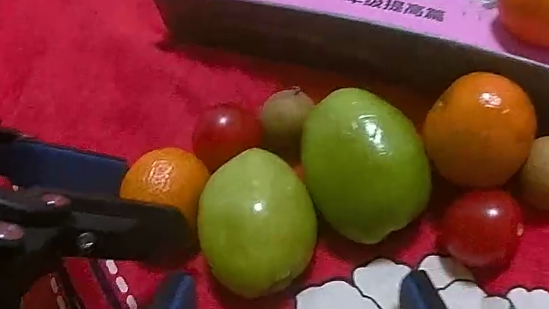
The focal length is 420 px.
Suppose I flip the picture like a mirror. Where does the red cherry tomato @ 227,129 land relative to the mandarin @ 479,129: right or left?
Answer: Right
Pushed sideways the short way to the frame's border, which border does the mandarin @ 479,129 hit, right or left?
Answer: Right
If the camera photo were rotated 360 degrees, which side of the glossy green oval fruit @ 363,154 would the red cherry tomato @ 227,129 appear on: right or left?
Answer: Left
